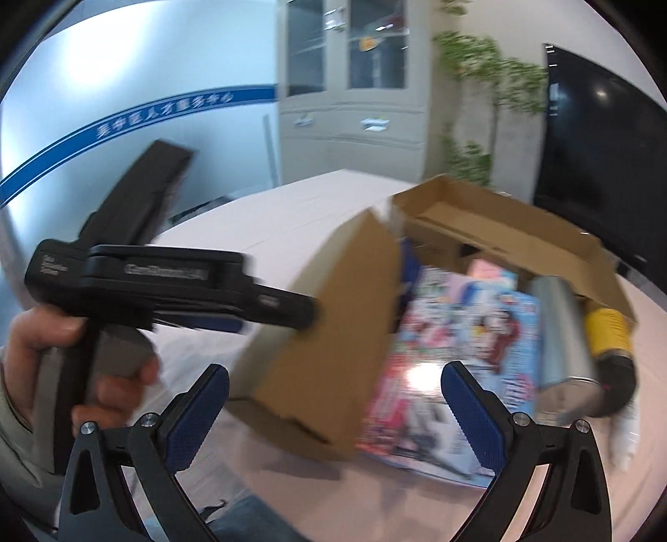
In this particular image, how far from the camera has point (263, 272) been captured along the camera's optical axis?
19.10 inches

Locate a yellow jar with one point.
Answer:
(609, 334)

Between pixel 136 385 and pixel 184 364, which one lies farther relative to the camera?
pixel 184 364

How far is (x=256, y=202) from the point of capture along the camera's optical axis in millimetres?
800

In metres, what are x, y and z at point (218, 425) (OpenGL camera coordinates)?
(-0.135, -0.163, -0.237)

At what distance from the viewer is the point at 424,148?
89.2 cm

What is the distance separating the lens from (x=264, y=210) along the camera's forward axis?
741mm

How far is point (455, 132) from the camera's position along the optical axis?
3.366ft

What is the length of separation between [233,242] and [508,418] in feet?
2.007

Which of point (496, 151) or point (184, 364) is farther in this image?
point (496, 151)

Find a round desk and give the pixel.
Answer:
(288,217)

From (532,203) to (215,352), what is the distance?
111.3cm

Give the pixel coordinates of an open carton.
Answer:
(500, 225)

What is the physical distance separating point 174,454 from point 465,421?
0.351 ft

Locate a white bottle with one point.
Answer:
(625, 434)

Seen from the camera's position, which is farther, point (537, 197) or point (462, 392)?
point (537, 197)

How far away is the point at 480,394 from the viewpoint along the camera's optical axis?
0.256 feet

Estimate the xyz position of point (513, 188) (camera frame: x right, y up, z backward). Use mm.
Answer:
(864, 461, -960)

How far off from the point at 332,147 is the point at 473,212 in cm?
85.2

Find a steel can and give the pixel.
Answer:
(563,329)

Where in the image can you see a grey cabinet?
[354,75]

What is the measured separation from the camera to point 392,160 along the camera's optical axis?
3.297ft

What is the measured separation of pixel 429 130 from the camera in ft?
2.805
